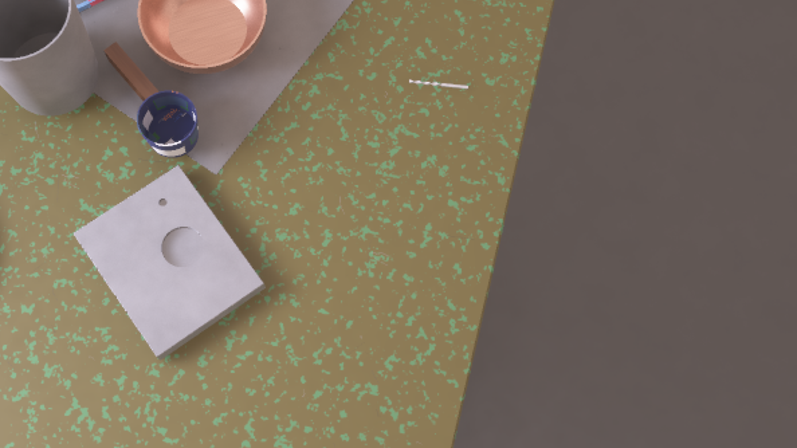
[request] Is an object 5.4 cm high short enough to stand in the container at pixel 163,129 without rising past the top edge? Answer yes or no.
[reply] No.
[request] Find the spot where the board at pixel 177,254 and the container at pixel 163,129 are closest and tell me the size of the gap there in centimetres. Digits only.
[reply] 1.1
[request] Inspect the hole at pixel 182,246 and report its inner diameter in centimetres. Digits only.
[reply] 3.6
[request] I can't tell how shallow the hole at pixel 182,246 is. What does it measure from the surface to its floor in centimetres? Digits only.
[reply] 0.4
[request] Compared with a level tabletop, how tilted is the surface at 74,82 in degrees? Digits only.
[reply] 87
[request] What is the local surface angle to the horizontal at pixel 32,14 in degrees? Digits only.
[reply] 86
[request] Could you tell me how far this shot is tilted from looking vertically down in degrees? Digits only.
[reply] 18
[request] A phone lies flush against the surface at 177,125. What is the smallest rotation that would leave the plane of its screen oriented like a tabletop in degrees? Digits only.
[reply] 0
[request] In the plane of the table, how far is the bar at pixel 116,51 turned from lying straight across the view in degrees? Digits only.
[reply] 49
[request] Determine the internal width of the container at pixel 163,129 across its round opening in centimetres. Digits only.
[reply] 4.9
